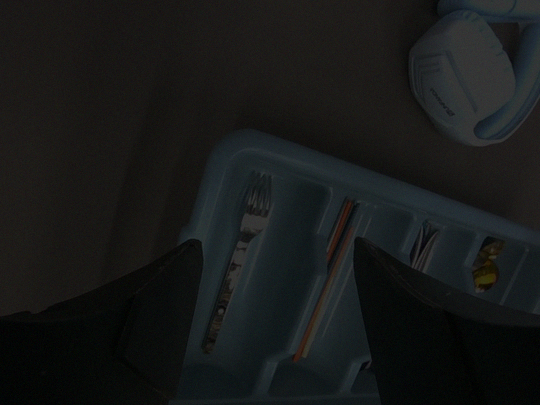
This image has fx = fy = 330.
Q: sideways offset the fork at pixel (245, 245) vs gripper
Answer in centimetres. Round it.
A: 3 cm to the left
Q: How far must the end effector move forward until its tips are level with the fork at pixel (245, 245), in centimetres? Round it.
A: 11 cm
